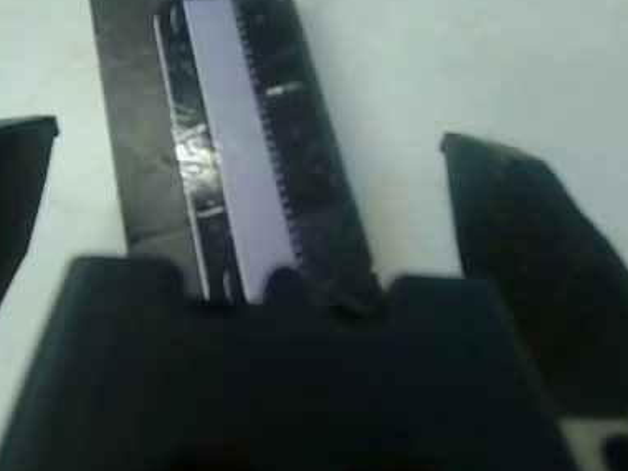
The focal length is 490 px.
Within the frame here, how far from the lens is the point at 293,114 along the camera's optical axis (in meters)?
0.12

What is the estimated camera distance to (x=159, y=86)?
0.388ft

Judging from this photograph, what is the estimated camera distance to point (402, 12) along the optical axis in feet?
0.50

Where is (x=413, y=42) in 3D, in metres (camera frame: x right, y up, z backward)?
(0.031, 0.060, -0.150)

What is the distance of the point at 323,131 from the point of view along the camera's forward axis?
11.7cm

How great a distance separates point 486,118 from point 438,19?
0.116 ft

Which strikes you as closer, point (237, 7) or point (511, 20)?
point (237, 7)

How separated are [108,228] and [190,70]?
5.3 cm

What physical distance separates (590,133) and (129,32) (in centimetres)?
13.2

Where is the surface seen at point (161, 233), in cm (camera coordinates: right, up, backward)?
(-3.6, 0.0, -11.3)

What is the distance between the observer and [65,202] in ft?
0.46

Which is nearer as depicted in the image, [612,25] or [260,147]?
[260,147]

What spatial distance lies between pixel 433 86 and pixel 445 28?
0.02 m

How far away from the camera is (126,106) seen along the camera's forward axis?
11.7 cm

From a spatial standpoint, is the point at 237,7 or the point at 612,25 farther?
the point at 612,25

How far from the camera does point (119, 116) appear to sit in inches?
4.61

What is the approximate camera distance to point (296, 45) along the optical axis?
0.12 meters

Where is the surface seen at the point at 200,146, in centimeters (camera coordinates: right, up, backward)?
(-2.8, 2.2, -11.6)

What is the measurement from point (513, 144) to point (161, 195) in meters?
0.10

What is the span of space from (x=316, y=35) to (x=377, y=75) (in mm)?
23

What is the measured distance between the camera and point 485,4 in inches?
6.00
